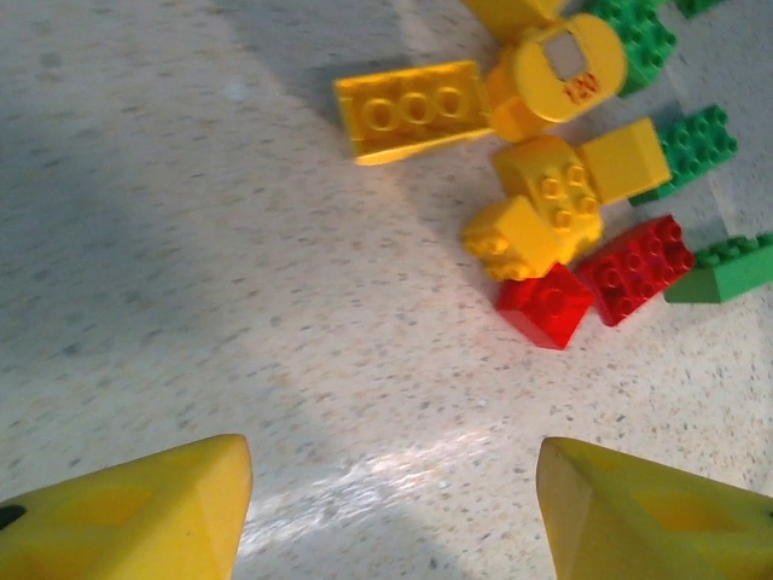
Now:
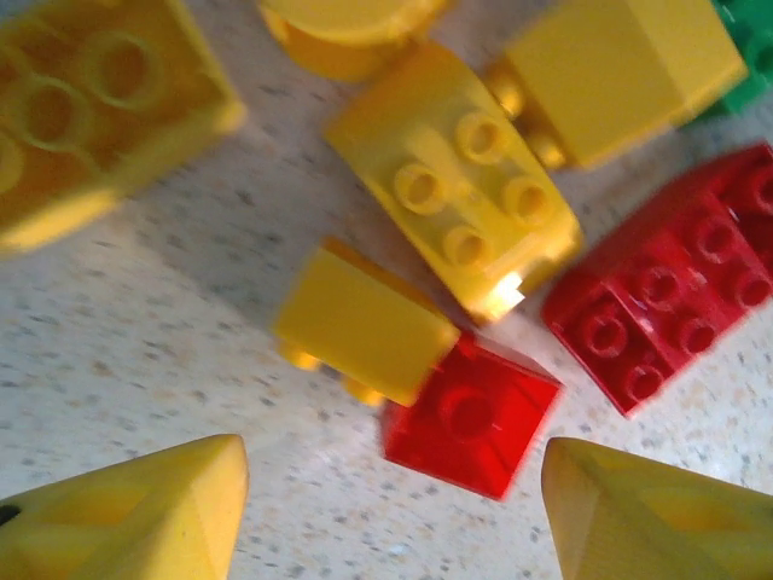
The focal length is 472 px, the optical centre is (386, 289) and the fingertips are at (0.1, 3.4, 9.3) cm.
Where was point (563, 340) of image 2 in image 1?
[591, 279]
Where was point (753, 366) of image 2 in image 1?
[656, 333]
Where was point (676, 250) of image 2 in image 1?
[639, 249]
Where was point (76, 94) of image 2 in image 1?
[429, 104]
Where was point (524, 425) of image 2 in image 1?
[577, 314]
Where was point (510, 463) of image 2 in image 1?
[569, 332]
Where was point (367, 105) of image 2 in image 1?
[525, 151]
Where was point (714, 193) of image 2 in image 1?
[653, 229]
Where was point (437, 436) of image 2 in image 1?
[539, 309]
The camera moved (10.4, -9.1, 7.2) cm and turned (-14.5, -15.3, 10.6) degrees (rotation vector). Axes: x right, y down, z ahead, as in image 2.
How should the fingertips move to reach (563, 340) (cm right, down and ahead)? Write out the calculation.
Match in image 1: (591, 279)
Lens distortion: small
With the camera's turn undone = (591, 279) rotated by (14.5, 15.3, -10.6) degrees = (763, 82)
Disparity in y = 82 − 340 = -258 px
Pixels from centre = 82 − 289 = -207 px
Depth = (focal length × move down − pixels from centre × move ahead) / disparity = (472 × (-9.1) − (-207) × 7.2) / (-258) = (-4295.2 − (-1490.4)) / (-258) = -2804.8 / (-258) = 10.9 cm
Right of the camera = (x − centre x) × depth / focal length = (563 − 386) × 10.9 / 472 = 4.1 cm
Down from the camera = (y − centre y) × depth / focal length = (340 − 289) × 10.9 / 472 = 1.2 cm
Offset = (right, down, depth) − fingertips = (4.1, 1.2, 10.9) − (0.1, 3.4, 9.3) = (4.0, -2.2, 1.6) cm
Between the fingers? no
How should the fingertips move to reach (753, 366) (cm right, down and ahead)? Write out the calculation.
Match in image 1: (656, 333)
Lens distortion: small
With the camera's turn undone = (656, 333) rotated by (14.5, 15.3, -10.6) degrees = (862, 131)
Disparity in y = 131 − 366 = -235 px
Pixels from centre = 131 − 289 = -158 px
Depth = (focal length × move down − pixels from centre × move ahead) / disparity = (472 × (-9.1) − (-158) × 7.2) / (-235) = (-4295.2 − (-1137.6)) / (-235) = -3157.6 / (-235) = 13.4 cm
Right of the camera ≈ 10.6 cm
Down from the camera ≈ 2.2 cm
Offset = (right, down, depth) − fingertips = (10.6, 2.2, 13.4) − (0.1, 3.4, 9.3) = (10.5, -1.2, 4.1) cm
Between the fingers? no
